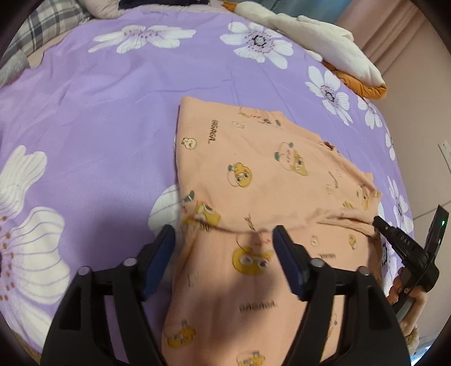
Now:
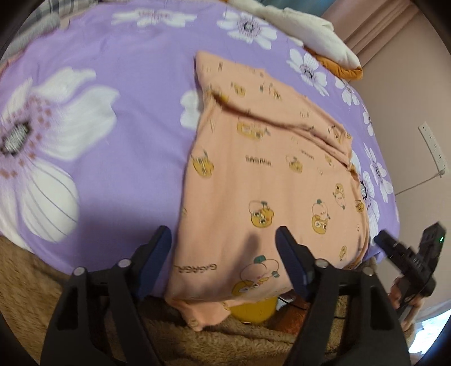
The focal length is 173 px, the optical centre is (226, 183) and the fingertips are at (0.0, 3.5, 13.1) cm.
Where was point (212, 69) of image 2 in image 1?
[199, 143]
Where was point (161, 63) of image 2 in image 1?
[125, 131]
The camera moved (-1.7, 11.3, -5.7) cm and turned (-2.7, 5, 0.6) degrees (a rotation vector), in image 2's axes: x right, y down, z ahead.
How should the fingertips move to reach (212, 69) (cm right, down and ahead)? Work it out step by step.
Match in image 1: (199, 143)
Lens distortion: too large to triangulate
Estimated depth: about 19.6 cm
Right of the camera: about -1.8 cm
Down from the camera: about -15.4 cm
From the fingertips = (right, down, depth) - fingertips = (-1.8, -15.4, 19.6) - (0.0, 3.5, 13.1) = (-1.8, -18.9, 6.5) cm
If I closed now, would that point be between the fingertips? no
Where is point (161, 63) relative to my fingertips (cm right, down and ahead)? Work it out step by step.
Match in image 1: (125, 131)
Lens distortion: too large to triangulate
Estimated depth: about 18.5 cm
Right of the camera: about -9.0 cm
Down from the camera: about -16.8 cm
From the fingertips = (right, down, depth) - fingertips = (-9.0, -16.8, 18.5) - (0.0, 3.5, 13.1) = (-9.0, -20.3, 5.4) cm
If I closed now, would that point be between the fingertips? no
